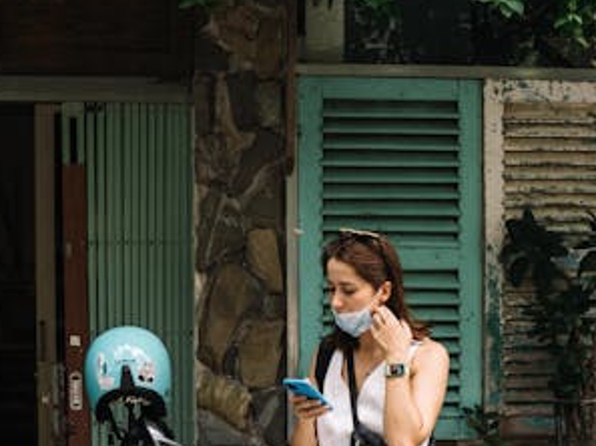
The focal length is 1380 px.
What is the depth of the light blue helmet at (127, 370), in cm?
441.4
